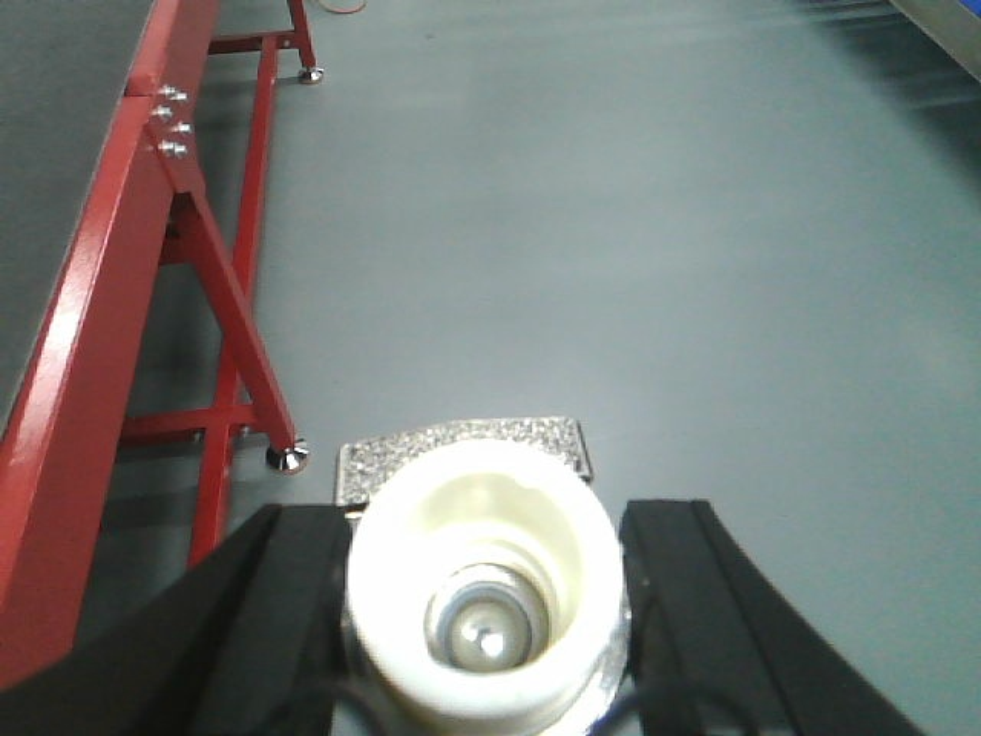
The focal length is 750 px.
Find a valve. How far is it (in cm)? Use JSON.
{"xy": [483, 589], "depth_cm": 13.8}
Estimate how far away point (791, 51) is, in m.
2.254
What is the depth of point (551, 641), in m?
0.120
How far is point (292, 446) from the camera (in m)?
1.439
